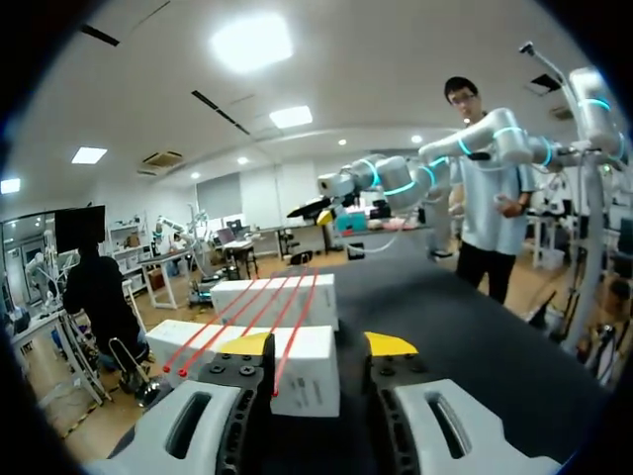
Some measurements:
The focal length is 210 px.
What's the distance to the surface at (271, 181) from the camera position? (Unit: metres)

5.40 m.

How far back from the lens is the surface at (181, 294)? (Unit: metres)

3.03 m.

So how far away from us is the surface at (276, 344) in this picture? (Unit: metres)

0.21 m.

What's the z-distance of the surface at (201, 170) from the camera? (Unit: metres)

4.29 m.

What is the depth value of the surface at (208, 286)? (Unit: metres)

2.43 m.

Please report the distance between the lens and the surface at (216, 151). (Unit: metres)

3.64 m.

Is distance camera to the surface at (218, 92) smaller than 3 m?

Yes.

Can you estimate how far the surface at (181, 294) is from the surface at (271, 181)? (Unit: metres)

3.68 m.

